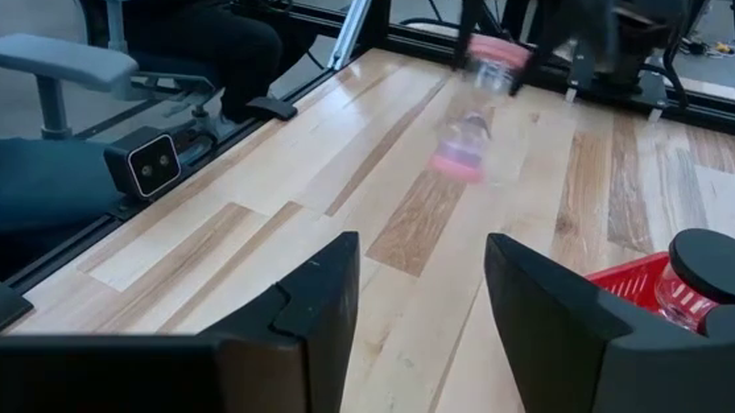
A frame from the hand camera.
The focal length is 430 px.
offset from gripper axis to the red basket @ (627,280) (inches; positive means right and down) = [6, 4]
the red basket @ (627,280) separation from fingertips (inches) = 9
